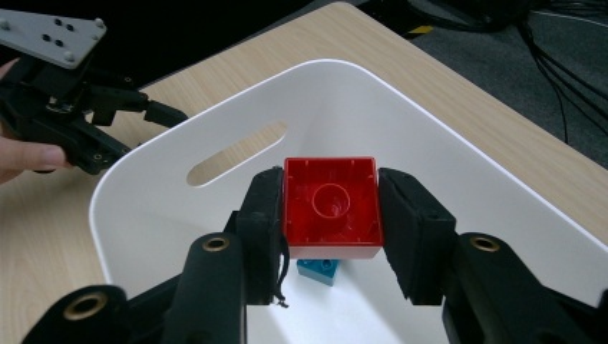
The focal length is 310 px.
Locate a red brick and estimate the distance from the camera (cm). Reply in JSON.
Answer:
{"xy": [331, 208], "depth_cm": 10.4}

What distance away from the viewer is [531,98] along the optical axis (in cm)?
121.7

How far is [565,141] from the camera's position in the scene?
3.628 feet

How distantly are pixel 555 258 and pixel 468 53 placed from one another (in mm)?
1468

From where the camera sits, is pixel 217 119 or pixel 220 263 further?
pixel 217 119

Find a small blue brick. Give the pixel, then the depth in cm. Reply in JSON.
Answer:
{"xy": [317, 268], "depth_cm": 25.1}

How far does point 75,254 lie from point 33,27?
0.660 feet

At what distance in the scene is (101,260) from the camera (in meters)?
0.140

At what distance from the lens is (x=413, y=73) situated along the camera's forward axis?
1.353 feet

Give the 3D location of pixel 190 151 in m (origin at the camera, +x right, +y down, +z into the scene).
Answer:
(-0.072, -0.013, 0.198)

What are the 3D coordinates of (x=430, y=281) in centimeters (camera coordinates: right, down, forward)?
(3.1, 2.7, 7.6)

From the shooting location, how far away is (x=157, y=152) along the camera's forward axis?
183 millimetres

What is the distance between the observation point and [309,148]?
273 millimetres

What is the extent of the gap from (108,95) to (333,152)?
0.692ft

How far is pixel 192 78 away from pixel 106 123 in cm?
15.0

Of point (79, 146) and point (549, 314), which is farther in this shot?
point (79, 146)

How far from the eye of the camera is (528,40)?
1382 mm

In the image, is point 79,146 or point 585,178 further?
point 585,178

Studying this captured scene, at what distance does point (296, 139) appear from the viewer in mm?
258
